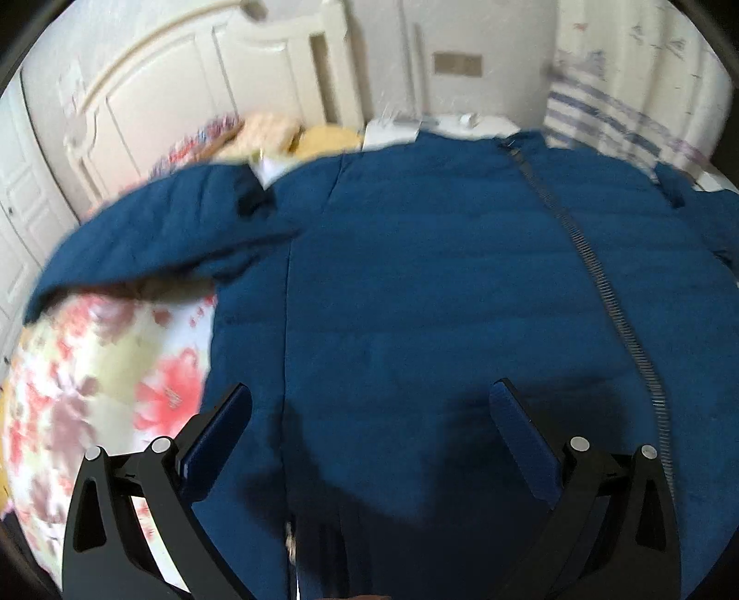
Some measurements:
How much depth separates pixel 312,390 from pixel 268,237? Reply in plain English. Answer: From the camera, pixel 268,237 is more distant than pixel 312,390 by 56 millimetres.
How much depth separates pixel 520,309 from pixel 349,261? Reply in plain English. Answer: From the camera, pixel 349,261 is more distant than pixel 520,309 by 35 millimetres.
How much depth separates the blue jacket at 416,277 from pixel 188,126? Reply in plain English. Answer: From the camera, pixel 188,126 is more distant than the blue jacket at 416,277 by 683 millimetres.
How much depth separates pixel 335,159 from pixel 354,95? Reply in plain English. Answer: From the camera, pixel 354,95 is more distant than pixel 335,159 by 507 millimetres.
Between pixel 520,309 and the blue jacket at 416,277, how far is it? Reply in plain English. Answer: The 3D distance between the blue jacket at 416,277 and pixel 520,309 comes to 67 millimetres.
